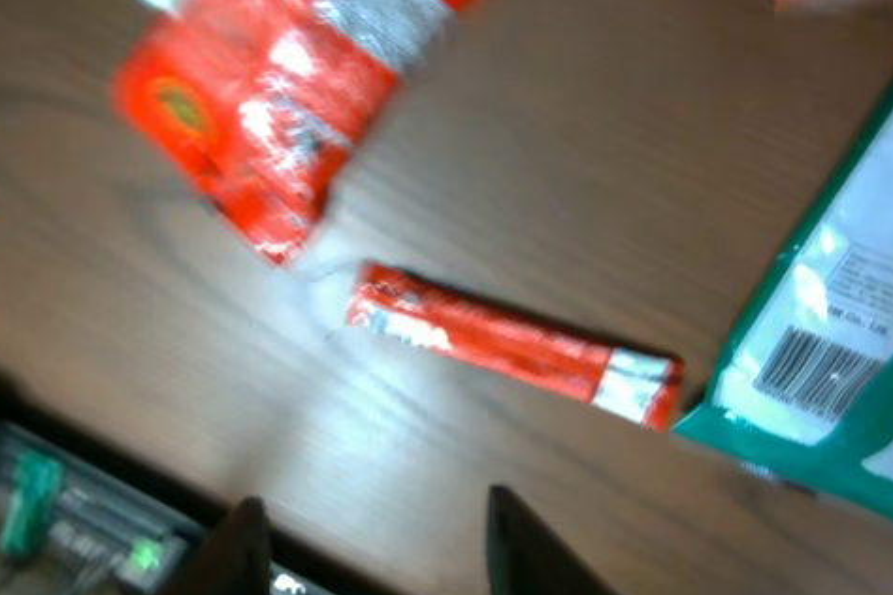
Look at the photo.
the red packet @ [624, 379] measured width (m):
0.029
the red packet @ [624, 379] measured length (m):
0.161
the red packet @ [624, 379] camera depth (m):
0.284
